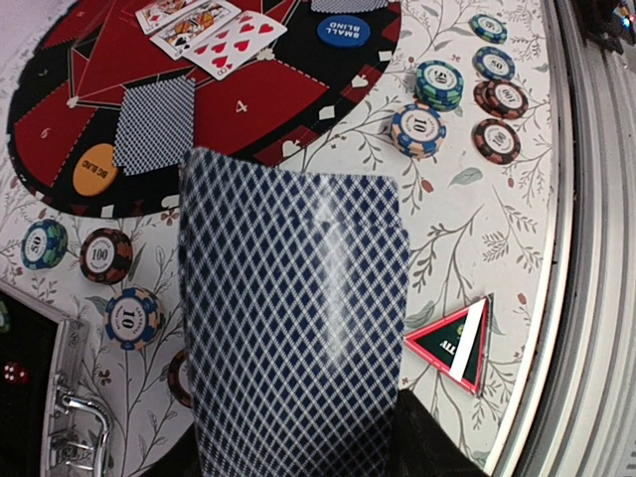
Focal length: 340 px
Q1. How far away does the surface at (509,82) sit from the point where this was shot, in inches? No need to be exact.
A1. 10 inches

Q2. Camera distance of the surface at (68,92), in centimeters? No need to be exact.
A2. 28 centimeters

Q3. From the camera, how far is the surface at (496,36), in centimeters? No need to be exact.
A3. 27 centimeters

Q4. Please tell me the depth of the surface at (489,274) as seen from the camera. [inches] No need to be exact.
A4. 8 inches

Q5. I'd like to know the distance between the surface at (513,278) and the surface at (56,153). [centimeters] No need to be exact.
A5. 40 centimeters

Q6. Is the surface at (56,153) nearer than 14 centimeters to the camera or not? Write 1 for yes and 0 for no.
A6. 0

